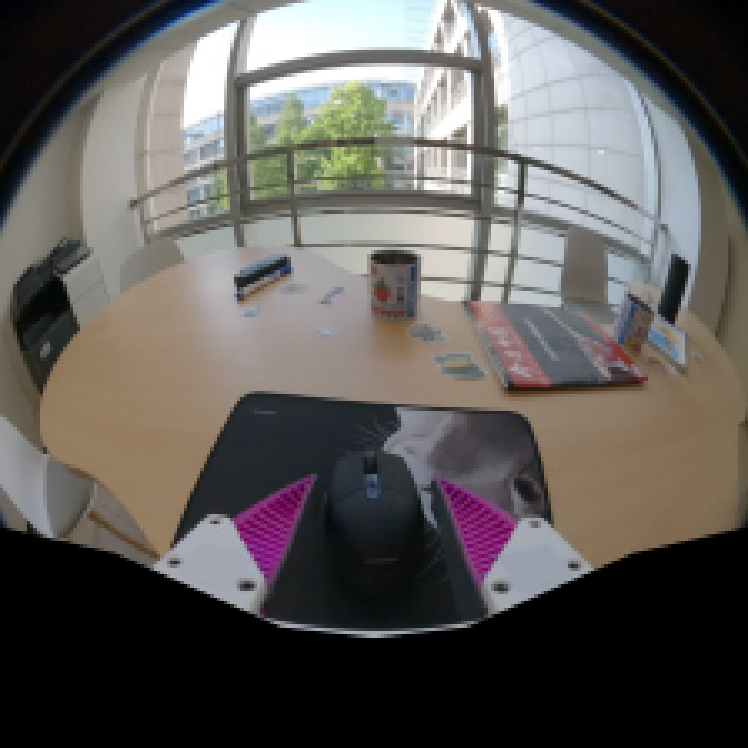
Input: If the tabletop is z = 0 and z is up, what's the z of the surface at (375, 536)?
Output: It's 43mm up.
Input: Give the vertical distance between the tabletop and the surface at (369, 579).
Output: Its height is 26mm.
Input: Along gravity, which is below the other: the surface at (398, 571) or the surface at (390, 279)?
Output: The surface at (398, 571) is lower.
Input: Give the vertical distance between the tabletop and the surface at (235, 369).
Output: It's 0mm up.
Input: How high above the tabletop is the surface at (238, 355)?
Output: It's 0mm up.
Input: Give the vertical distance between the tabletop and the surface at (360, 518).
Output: It's 43mm up.
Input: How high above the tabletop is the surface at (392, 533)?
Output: Its height is 43mm.
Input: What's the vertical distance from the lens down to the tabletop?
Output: It's 210mm up.
